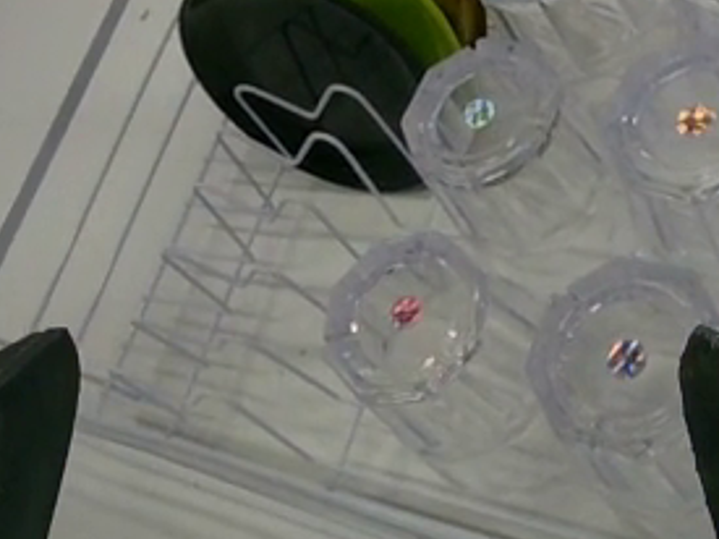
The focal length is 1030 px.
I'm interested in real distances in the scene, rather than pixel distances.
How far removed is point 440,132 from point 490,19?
126 millimetres

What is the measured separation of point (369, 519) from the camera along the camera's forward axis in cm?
47.2

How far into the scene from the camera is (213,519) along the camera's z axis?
0.522 m

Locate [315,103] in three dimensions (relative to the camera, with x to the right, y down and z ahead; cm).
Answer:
(-2.1, -8.0, 49.4)

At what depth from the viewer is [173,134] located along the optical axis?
668mm

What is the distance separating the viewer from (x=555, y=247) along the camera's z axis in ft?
1.337

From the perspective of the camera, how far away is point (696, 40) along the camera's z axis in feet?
1.146

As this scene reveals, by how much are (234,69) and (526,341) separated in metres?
0.228

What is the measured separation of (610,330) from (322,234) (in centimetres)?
26.3

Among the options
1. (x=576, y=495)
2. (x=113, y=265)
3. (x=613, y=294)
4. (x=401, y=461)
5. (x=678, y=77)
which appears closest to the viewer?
(x=613, y=294)

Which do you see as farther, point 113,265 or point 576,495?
point 113,265

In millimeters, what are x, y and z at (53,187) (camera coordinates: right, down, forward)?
(-213, -58, 718)

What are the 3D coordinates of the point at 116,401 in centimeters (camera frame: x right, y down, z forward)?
(-13.8, 7.4, 59.6)

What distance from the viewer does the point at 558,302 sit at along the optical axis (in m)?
0.334

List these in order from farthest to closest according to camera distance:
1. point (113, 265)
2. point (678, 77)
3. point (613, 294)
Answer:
point (113, 265) → point (678, 77) → point (613, 294)

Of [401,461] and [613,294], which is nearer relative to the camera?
[613,294]

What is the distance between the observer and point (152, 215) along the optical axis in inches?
25.39

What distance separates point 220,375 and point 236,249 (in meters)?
0.074

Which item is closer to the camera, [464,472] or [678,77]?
[678,77]

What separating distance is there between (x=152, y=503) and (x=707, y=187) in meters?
0.345

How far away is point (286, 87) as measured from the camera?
19.55 inches

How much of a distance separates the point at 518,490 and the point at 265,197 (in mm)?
231

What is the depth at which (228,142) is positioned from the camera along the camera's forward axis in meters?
0.632
